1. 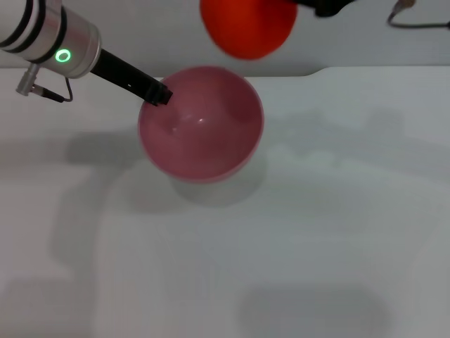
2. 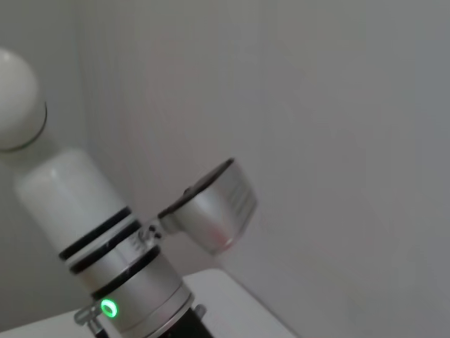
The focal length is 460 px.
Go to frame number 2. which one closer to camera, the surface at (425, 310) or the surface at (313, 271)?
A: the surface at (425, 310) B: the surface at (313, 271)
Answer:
A: the surface at (425, 310)
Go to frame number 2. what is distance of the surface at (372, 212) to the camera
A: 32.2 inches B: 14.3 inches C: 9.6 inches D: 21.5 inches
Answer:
D: 21.5 inches
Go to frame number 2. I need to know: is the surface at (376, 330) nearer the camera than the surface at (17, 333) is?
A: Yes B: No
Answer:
A: Yes
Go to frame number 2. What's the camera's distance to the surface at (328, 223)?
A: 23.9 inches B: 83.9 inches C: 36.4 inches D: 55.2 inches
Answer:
A: 23.9 inches
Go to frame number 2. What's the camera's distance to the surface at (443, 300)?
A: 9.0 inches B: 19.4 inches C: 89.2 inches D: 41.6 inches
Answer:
B: 19.4 inches
